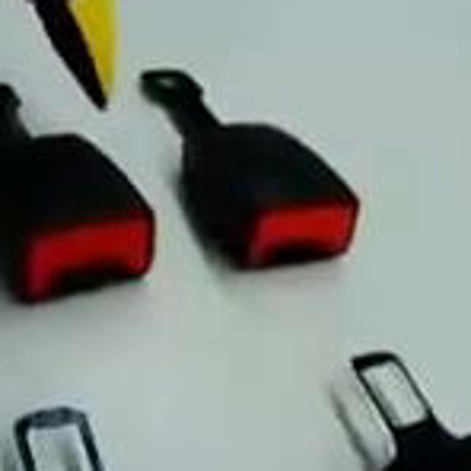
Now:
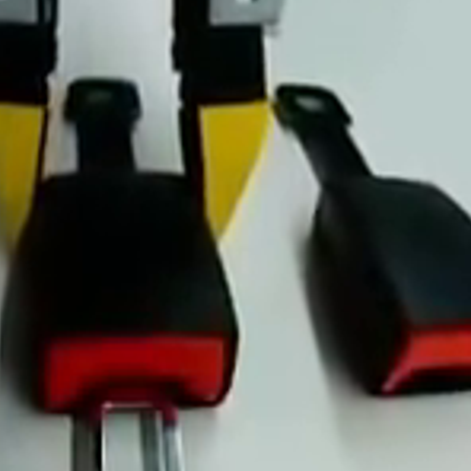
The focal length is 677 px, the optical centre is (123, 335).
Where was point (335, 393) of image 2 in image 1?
[215, 273]
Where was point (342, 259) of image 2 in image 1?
[204, 182]
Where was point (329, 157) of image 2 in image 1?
[187, 117]
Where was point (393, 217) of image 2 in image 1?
[239, 150]
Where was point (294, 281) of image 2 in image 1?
[173, 203]
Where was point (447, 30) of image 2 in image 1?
[279, 13]
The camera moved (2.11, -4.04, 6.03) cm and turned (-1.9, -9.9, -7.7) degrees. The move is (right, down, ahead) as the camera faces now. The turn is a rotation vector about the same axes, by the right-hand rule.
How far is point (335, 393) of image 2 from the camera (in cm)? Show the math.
Match in image 1: (215, 273)
Lens distortion: too large to triangulate
Estimated depth ~ 18.5 cm
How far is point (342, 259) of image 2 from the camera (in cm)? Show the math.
Match in image 1: (204, 182)
Lens distortion: too large to triangulate
Estimated depth ~ 19.1 cm
